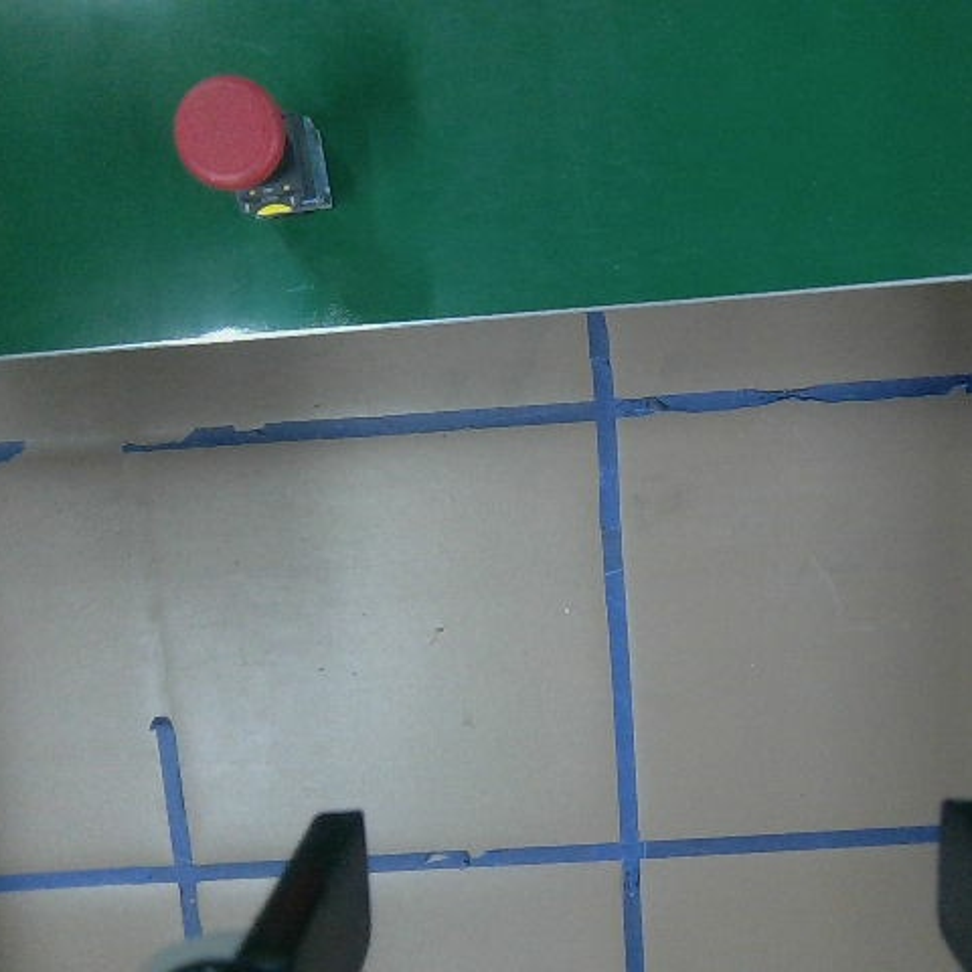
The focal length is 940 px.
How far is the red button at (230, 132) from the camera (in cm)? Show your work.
Physical size ≈ 4.0 cm
Edge pixels: (230, 75), (230, 189)
Size in the image = 189 - 75 = 114 px
Distance from the camera = focal length · physical size / size in the image = 940 · 4.0 / 114 = 33.0 cm
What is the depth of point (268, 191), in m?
0.36
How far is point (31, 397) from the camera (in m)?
0.48
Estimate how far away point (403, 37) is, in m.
0.39
